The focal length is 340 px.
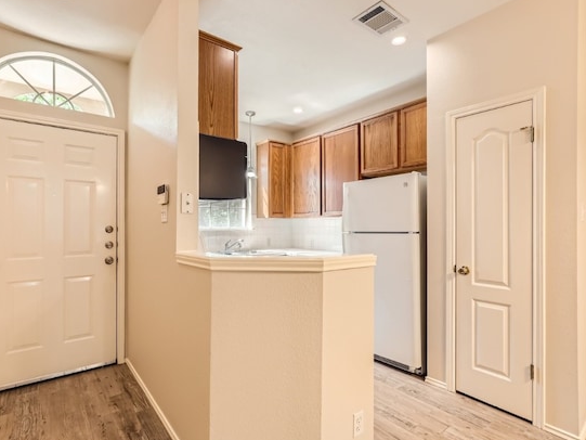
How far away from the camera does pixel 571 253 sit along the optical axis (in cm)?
204

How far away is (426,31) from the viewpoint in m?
2.61

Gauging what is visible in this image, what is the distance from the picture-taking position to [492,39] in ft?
7.77

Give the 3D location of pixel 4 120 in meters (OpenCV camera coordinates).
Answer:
(-2.15, -0.74, 2.44)

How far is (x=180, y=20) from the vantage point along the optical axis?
1964 mm

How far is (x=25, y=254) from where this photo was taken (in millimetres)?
2530

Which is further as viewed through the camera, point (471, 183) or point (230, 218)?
point (230, 218)

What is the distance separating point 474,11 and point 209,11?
6.07 feet

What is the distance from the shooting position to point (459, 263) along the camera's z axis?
2518mm

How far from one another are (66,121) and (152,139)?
3.01 feet

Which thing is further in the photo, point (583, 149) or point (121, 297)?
point (121, 297)

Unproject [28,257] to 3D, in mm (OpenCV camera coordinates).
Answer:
(-2054, 291, 2542)

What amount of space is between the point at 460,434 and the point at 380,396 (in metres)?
0.58

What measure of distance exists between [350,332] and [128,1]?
8.18ft

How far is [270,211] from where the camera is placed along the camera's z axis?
4465mm

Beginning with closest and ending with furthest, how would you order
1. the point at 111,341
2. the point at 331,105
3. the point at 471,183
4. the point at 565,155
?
the point at 565,155 < the point at 471,183 < the point at 111,341 < the point at 331,105

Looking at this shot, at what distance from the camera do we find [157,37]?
2.30 m

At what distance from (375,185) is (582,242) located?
4.99 ft

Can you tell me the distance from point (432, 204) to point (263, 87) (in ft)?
6.88

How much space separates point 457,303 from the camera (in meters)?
2.53

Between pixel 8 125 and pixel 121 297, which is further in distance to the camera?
pixel 121 297

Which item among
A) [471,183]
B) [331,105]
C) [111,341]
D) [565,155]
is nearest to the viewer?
[565,155]

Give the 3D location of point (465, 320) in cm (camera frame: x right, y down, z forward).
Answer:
(125, 73, 249)
